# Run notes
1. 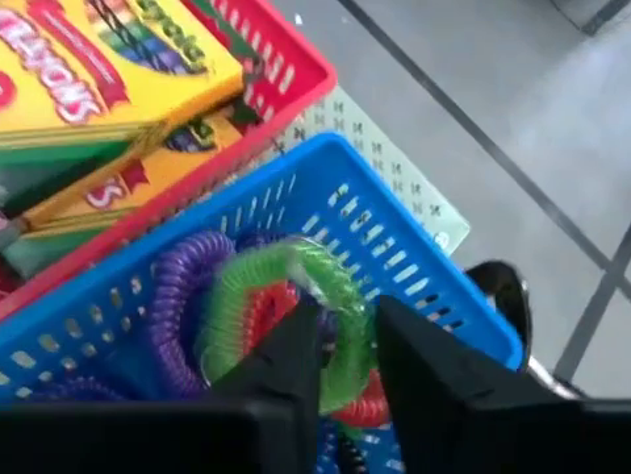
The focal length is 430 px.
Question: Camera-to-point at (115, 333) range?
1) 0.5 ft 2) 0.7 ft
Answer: 1

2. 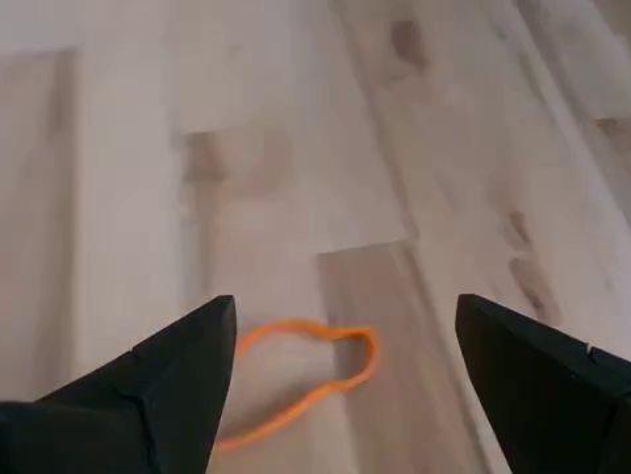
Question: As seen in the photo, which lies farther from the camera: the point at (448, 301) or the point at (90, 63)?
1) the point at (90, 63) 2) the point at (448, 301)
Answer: 1

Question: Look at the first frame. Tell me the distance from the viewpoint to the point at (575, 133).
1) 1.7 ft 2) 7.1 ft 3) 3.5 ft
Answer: 2

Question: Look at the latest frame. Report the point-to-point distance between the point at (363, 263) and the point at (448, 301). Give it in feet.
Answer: 0.1 ft

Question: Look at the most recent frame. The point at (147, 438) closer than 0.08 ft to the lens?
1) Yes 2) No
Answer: 2

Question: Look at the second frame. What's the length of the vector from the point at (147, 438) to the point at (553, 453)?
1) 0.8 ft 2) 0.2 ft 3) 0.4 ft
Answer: 2

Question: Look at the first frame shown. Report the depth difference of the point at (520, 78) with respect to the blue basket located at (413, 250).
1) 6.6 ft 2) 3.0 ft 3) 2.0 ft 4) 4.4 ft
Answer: 1

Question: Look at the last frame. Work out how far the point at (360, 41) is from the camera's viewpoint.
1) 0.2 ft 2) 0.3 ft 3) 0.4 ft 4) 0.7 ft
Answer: 4

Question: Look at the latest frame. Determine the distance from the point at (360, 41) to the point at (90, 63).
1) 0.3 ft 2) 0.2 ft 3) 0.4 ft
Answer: 3

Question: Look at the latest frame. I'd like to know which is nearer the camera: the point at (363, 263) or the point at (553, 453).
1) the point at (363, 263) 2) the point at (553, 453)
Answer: 2

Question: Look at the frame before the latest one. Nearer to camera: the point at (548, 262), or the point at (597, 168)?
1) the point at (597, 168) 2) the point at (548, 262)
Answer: 2

